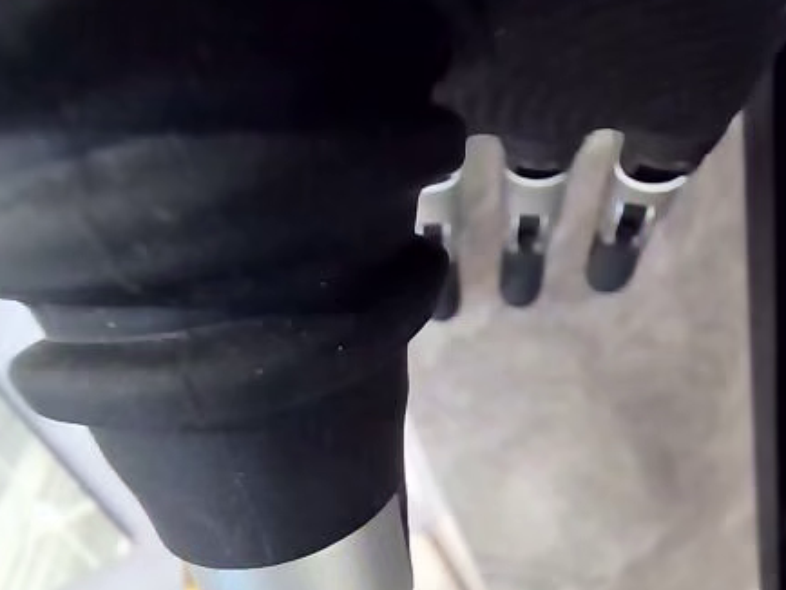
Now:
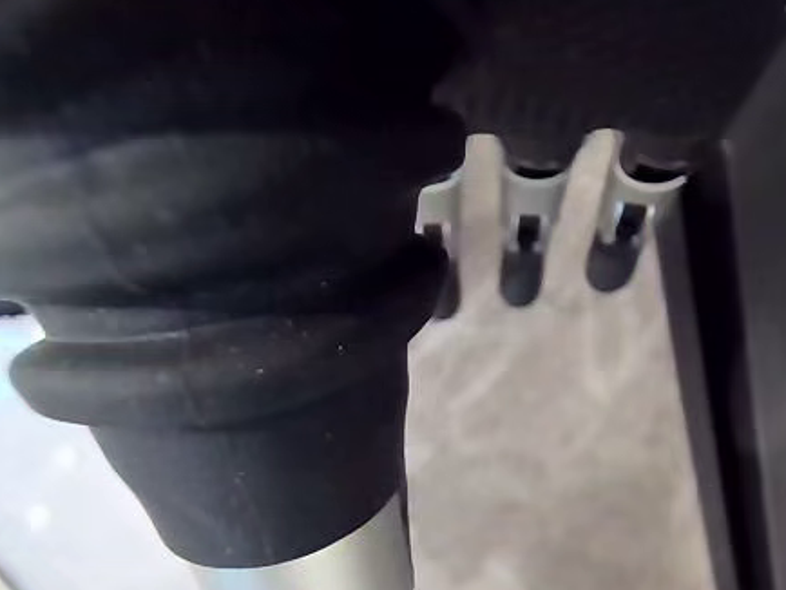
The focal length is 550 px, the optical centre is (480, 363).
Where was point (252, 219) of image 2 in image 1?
on the gripper
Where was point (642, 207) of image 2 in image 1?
on the gripper
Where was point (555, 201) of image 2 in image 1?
on the gripper
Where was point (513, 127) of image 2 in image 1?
on the gripper
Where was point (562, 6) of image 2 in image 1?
on the gripper
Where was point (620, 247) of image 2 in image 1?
on the gripper
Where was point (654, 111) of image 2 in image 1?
on the gripper
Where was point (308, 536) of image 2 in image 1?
on the gripper
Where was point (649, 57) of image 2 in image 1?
on the gripper
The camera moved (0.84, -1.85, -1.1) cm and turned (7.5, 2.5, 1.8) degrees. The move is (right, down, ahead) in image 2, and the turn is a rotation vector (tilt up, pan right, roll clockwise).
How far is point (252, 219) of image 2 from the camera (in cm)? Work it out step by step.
Match in image 1: it moves with the camera, so can't triangulate
Estimated depth ~ 4.9 cm
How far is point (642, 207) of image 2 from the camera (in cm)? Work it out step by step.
Match in image 1: it moves with the camera, so can't triangulate
Estimated depth ~ 15.5 cm
